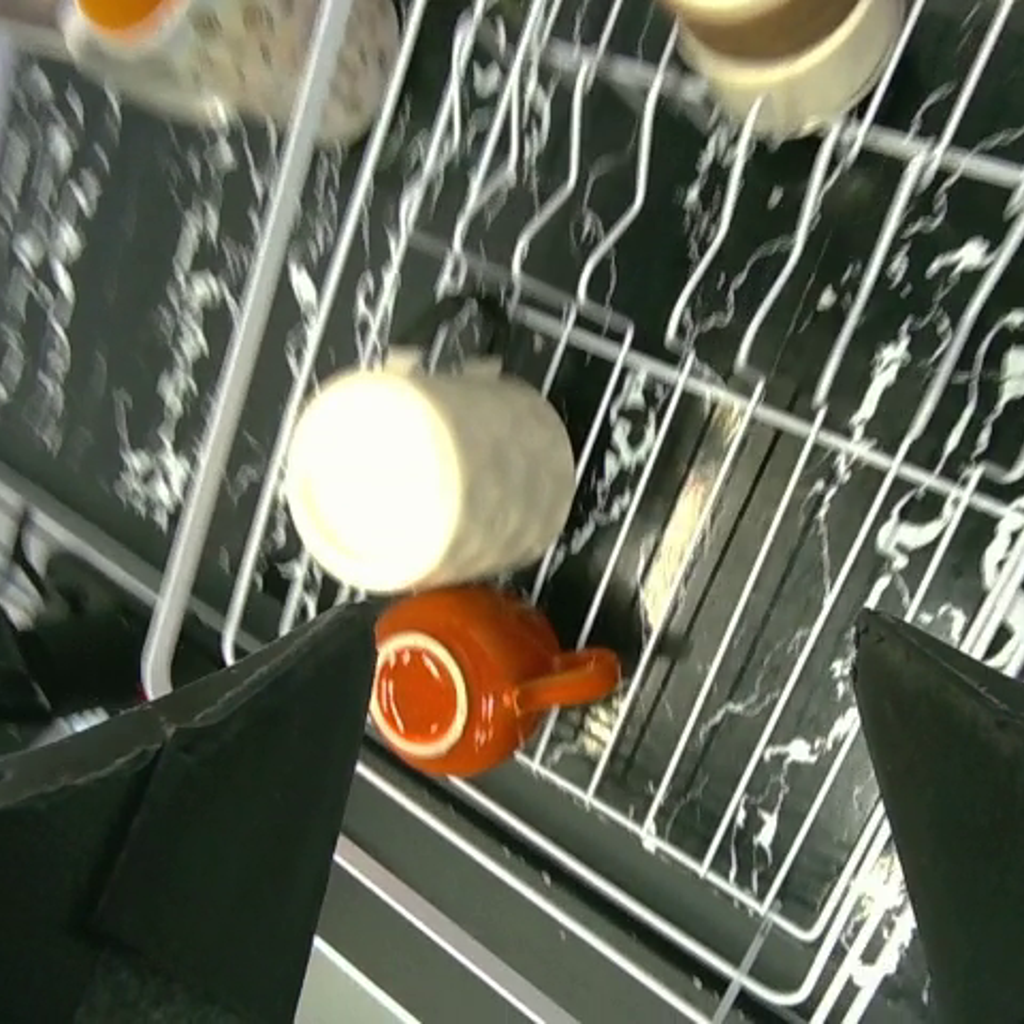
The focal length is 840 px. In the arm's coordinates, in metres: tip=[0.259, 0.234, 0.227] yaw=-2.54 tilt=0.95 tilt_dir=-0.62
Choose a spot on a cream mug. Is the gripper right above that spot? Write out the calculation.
Cream mug: at (199, 62)
Spot straight below the gripper: (843, 567)
Error right in the picture: about -0.249 m
Error up in the picture: about 0.218 m
Picture right, in the arm's axes = (cos(yaw), sin(yaw)) = (cos(-2.54), sin(-2.54)) = (-0.824, -0.566)
Picture up, in the arm's axes = (-sin(yaw), cos(yaw)) = (0.566, -0.824)
Move = error right * picture right + error up * picture up = -0.249 * (-0.824, -0.566) + 0.218 * (0.566, -0.824) = (0.329, -0.039) m
New position = tip + move = (0.259, 0.234) + (0.329, -0.039) = (0.588, 0.195) m
Length of the move = sqrt(0.329^2 + (-0.039)^2) = 0.331 m
Lined up (within 0.02 m)? 0.331 >= 0.02, so no
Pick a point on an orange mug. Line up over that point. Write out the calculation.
Orange mug: at (470, 673)
Spot straight below the gripper: (843, 567)
Error right in the picture: about -0.130 m
Error up in the picture: about -0.038 m
Picture right, in the arm's axes = (cos(yaw), sin(yaw)) = (cos(-2.54), sin(-2.54)) = (-0.824, -0.566)
Picture up, in the arm's axes = (-sin(yaw), cos(yaw)) = (0.566, -0.824)
Move = error right * picture right + error up * picture up = -0.130 * (-0.824, -0.566) + (-0.038) * (0.566, -0.824) = (0.086, 0.105) m
New position = tip + move = (0.259, 0.234) + (0.086, 0.105) = (0.345, 0.339) m
Length of the move = sqrt(0.086^2 + 0.105^2) = 0.136 m
Already lined up (within 0.02 m)? 0.136 >= 0.02, so no
